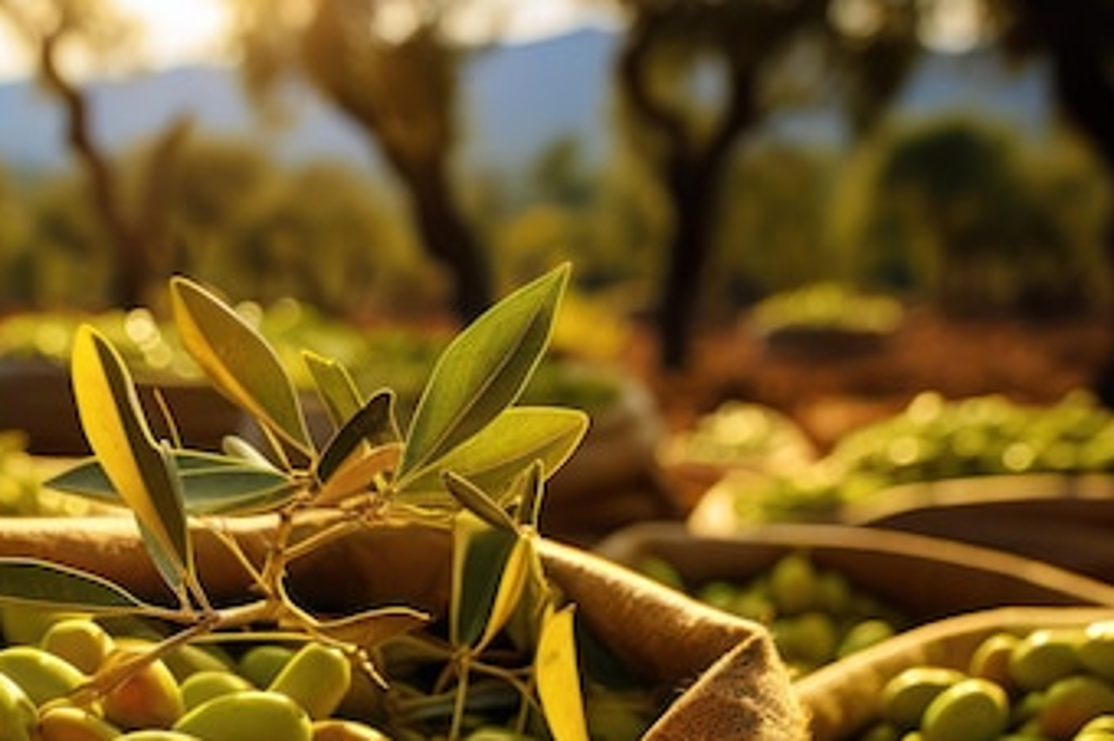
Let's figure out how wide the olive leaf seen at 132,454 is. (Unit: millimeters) Approx. 12 mm.
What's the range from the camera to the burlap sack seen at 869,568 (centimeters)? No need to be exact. Approx. 99 cm.
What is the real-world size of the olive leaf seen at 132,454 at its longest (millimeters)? Approx. 56 mm.
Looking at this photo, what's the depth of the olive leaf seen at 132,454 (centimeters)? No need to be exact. Approx. 56 cm.
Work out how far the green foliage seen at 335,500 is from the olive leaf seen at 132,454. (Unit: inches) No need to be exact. Approx. 2 in.
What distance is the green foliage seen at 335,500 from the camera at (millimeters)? Approx. 585 mm.
